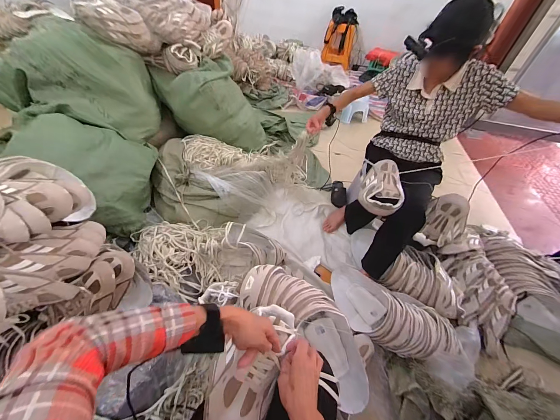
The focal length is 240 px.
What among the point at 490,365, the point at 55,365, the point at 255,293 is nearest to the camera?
the point at 55,365

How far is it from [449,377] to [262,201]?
40.32 inches

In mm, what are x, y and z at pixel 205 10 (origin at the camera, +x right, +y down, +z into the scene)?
(-403, -1081, 1328)

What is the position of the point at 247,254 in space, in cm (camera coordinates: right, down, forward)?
(-14.4, 19.8, 108.5)

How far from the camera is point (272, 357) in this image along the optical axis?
0.467m

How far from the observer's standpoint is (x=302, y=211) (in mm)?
1365

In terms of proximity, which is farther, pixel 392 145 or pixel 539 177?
pixel 539 177

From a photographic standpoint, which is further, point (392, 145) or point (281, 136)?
point (281, 136)

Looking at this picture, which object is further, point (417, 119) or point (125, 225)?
point (417, 119)

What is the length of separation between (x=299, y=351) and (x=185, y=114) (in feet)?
4.296

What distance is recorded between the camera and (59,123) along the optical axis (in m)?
0.908

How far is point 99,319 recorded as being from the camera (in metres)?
0.294

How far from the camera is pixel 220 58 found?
1396 mm

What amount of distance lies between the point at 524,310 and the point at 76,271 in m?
1.705

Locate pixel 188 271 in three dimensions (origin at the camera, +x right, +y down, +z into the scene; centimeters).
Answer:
(-36.1, 24.2, 96.7)

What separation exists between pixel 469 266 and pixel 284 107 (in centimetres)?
187.3

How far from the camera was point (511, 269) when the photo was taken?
3.593ft

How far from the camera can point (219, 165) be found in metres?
1.283

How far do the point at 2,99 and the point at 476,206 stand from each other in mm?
2609

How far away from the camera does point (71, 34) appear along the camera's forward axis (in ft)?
3.247

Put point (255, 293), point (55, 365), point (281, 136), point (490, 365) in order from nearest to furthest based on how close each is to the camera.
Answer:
point (55, 365)
point (255, 293)
point (490, 365)
point (281, 136)

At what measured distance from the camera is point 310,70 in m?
2.471

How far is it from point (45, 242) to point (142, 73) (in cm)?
97.3
